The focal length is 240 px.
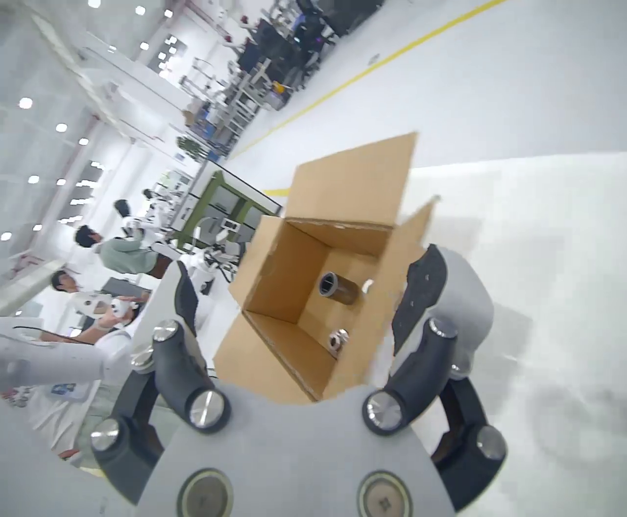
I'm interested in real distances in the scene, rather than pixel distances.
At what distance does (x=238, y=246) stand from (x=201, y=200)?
4.488 feet

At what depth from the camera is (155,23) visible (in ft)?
15.613

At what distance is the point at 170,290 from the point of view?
96mm

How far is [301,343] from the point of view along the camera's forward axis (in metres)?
0.457

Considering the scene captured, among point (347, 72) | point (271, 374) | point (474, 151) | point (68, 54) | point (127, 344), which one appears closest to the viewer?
point (271, 374)

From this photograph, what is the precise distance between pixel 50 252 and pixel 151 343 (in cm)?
723.9

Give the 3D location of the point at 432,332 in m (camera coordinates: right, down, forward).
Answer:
(0.039, 0.025, 0.070)

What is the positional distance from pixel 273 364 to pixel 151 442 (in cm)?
31.4

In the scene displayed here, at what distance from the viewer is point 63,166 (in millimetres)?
4833

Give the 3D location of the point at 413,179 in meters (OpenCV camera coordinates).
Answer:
(0.237, -0.156, 0.498)

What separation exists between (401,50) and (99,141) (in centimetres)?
654.2

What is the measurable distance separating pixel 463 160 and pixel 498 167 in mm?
911

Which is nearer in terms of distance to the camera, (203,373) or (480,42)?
(203,373)

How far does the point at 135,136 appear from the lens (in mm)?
5475

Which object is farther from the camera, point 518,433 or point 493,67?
point 493,67

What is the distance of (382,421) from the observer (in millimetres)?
54

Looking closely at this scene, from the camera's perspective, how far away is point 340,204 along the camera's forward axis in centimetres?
36.4

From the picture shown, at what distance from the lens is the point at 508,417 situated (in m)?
0.243

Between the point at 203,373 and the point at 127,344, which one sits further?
the point at 127,344

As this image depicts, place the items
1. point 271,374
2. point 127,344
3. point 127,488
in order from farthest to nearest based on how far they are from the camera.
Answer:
point 127,344
point 271,374
point 127,488

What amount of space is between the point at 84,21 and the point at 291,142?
4.746 metres

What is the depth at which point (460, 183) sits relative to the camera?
40.0cm

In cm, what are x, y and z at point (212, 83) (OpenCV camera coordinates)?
(-207.3, -384.6, 515.9)
